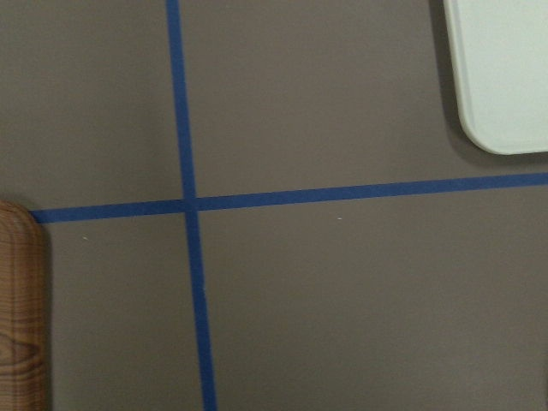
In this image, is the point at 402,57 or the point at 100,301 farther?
the point at 402,57

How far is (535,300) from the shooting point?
1.033 ft

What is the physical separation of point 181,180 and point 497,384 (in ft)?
0.953

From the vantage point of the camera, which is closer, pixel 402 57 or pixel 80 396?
pixel 80 396

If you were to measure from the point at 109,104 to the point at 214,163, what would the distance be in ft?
0.299

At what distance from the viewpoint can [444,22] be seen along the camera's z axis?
1.063 ft

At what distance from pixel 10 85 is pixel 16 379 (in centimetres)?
21.5

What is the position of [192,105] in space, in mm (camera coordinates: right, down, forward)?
(-63, -79, 307)

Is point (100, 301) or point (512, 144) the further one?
point (512, 144)

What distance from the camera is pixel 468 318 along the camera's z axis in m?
0.311

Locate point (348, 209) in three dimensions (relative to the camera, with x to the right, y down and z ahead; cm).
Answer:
(5.7, 0.1, 31.0)

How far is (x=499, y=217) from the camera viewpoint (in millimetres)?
318

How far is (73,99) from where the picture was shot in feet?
0.990

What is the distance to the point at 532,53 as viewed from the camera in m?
0.324

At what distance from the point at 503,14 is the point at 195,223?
301mm

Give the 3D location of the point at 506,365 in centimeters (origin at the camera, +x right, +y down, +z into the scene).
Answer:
(18.1, 12.3, 30.9)

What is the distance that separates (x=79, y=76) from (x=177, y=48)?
0.255ft

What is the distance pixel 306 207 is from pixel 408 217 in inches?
3.18

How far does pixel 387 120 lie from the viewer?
0.316 meters

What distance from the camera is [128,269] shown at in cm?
29.7

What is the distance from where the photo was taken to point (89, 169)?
0.299m
